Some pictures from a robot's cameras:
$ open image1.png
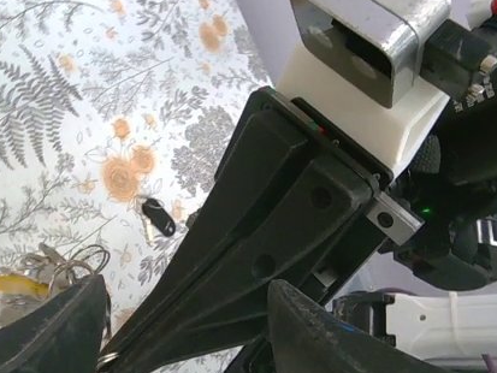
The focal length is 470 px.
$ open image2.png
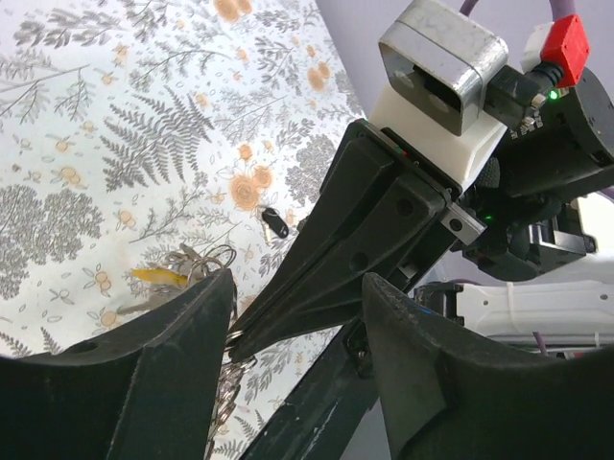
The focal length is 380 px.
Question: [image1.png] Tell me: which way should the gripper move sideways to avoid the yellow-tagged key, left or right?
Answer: right

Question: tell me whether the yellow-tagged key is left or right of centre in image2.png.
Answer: left

